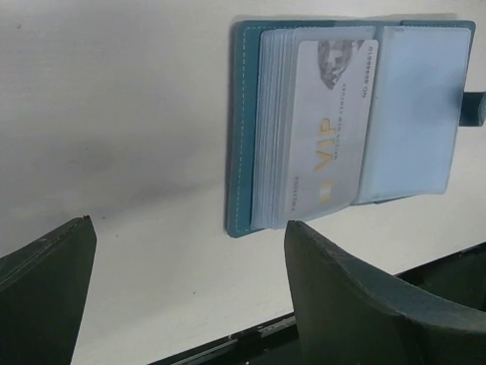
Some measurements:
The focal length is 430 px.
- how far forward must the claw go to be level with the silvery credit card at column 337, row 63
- Around 0.09 meters to go.
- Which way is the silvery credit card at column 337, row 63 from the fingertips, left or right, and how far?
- Maybe 0.07 meters right.
